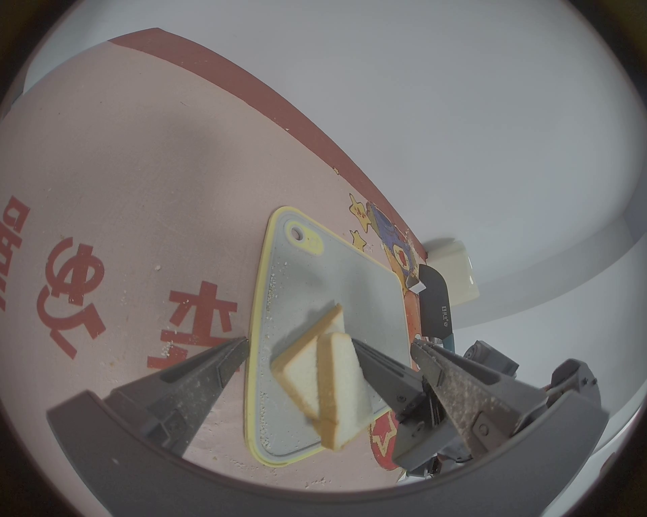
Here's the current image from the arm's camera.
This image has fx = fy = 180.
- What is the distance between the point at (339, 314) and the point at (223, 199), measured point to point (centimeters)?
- 12.6cm.
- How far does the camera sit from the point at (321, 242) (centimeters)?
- 17.1cm.
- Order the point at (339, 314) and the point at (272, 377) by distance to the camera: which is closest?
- The point at (272, 377).
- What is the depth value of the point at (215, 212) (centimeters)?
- 10.5cm.
